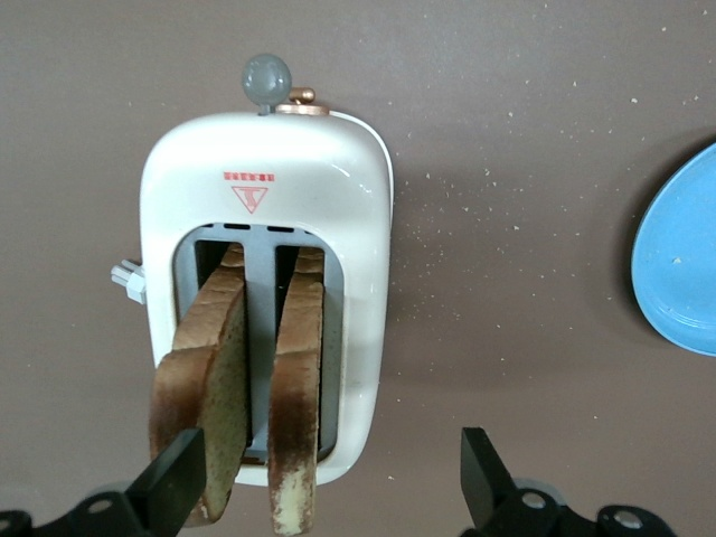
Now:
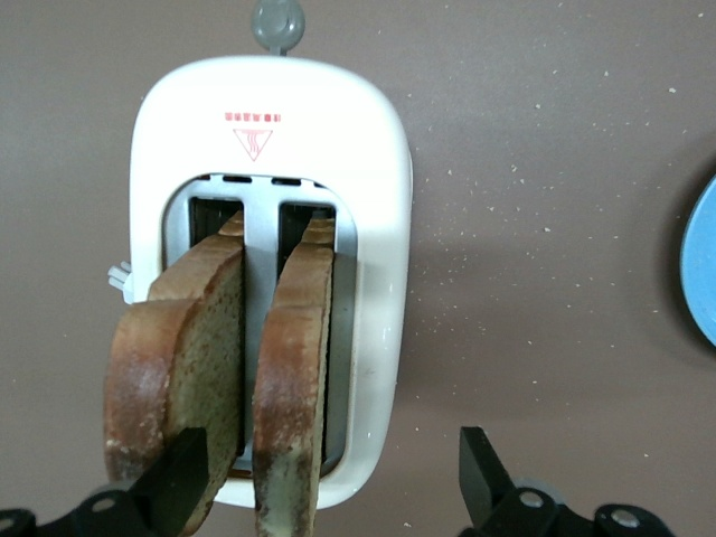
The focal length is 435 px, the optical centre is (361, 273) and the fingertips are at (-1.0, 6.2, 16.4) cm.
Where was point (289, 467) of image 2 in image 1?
[297, 482]
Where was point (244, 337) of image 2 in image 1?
[248, 352]
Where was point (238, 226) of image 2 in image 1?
[237, 256]
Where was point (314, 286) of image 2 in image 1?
[309, 331]
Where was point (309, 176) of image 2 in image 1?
[300, 225]
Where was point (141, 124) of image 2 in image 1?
[149, 179]
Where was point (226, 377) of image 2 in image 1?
[236, 391]
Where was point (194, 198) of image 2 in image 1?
[199, 240]
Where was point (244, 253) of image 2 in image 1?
[245, 287]
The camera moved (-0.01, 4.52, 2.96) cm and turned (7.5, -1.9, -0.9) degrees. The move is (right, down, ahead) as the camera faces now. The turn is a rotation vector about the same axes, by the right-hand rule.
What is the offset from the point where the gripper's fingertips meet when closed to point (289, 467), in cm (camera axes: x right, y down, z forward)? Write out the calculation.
Same point in image 1: (297, 482)
Lens distortion: small
With the camera's turn undone = (297, 482) rotated by (-7.5, 1.9, 0.9) degrees = (303, 555)
Shift in y = 555 - 467 = 88 px
Pixels from centre = 555 - 273 = 282 px
Depth = (focal length × move down - pixels from centre × move ahead) / shift = (435 × 4.52 - 282 × 2.96) / 88 = (1966.2 - 834.72) / 88 = 1131.48 / 88 = 12.9 cm
Right of the camera = (x - centre x) × depth / focal length = (289 - 361) × 12.9 / 435 = -2.1 cm
Down from the camera = (y - centre y) × depth / focal length = (467 - 273) × 12.9 / 435 = 5.8 cm
From the fingertips = (right, down, depth) - fingertips = (-2.1, 5.8, 12.9) - (-1.0, 6.2, 16.4) = (-1.1, -0.4, -3.5) cm
Would the fingertips close on that exact spot? maybe
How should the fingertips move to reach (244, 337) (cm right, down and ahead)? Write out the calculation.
Same point in image 1: (248, 352)
Lens distortion: small
With the camera's turn undone = (248, 352) rotated by (-7.5, 1.9, 0.9) degrees = (258, 410)
Shift in y = 410 - 337 = 73 px
Pixels from centre = 410 - 273 = 137 px
Depth = (focal length × move down - pixels from centre × move ahead) / shift = (435 × 4.52 - 137 × 2.96) / 73 = (1966.2 - 405.52) / 73 = 1560.68 / 73 = 21.4 cm
Right of the camera = (x - centre x) × depth / focal length = (244 - 361) × 21.4 / 435 = -5.8 cm
Down from the camera = (y - centre y) × depth / focal length = (337 - 273) × 21.4 / 435 = 3.1 cm
From the fingertips = (right, down, depth) - fingertips = (-5.8, 3.1, 21.4) - (-1.0, 6.2, 16.4) = (-4.8, -3.1, 5.0) cm
Would the fingertips close on that exact spot? no
